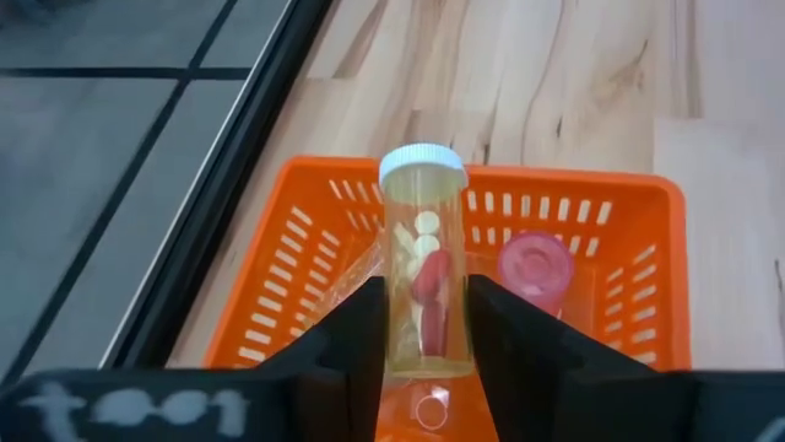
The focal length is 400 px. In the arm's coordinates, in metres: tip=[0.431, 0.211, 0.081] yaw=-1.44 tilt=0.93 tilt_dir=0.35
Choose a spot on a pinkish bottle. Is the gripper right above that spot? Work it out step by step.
Pinkish bottle: pixel (537, 263)
Spot straight below the gripper: (432, 294)
Gap right in the image ≈ 0.030 m
Gap up in the image ≈ 0.012 m
Image right, in the arm's axes = (cos(yaw), sin(yaw)) = (cos(-1.44), sin(-1.44)) = (0.130, -0.991)
Image up, in the arm's axes = (-sin(yaw), cos(yaw)) = (0.991, 0.130)
Move = gap right · image right + gap up · image up = 0.030 · (0.130, -0.991) + 0.012 · (0.991, 0.130) = (0.016, -0.028) m
New position = tip + move = (0.431, 0.211) + (0.016, -0.028) = (0.447, 0.183) m
Distance to move = √(0.016² + (-0.028)²) = 0.032 m
Lined up (within 0.02 m)? 0.032 ≥ 0.02, so no
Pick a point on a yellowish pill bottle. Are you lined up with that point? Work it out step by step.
Yellowish pill bottle: pixel (425, 246)
Spot straight below the gripper: (432, 294)
Gap right in the image ≈ 0.002 m
Gap up in the image ≈ 0.006 m
Image right, in the arm's axes = (cos(yaw), sin(yaw)) = (cos(-1.44), sin(-1.44)) = (0.130, -0.991)
Image up, in the arm's axes = (-sin(yaw), cos(yaw)) = (0.991, 0.130)
Move = gap right · image right + gap up · image up = 0.002 · (0.130, -0.991) + 0.006 · (0.991, 0.130) = (0.006, -0.001) m
New position = tip + move = (0.431, 0.211) + (0.006, -0.001) = (0.437, 0.210) m
Distance to move = √(0.006² + (-0.001)²) = 0.006 m
Lined up (within 0.02 m)? 0.006 < 0.02, so yes
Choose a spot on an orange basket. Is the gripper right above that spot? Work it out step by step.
Orange basket: pixel (613, 195)
Spot straight below the gripper: (432, 294)
Gap right in the image ≈ 0.059 m
Gap up in the image ≈ 0.038 m
Image right, in the arm's axes = (cos(yaw), sin(yaw)) = (cos(-1.44), sin(-1.44)) = (0.130, -0.991)
Image up, in the arm's axes = (-sin(yaw), cos(yaw)) = (0.991, 0.130)
Move = gap right · image right + gap up · image up = 0.059 · (0.130, -0.991) + 0.038 · (0.991, 0.130) = (0.045, -0.054) m
New position = tip + move = (0.431, 0.211) + (0.045, -0.054) = (0.476, 0.157) m
Distance to move = √(0.045² + (-0.054)²) = 0.070 m
Lined up (within 0.02 m)? 0.070 ≥ 0.02, so no
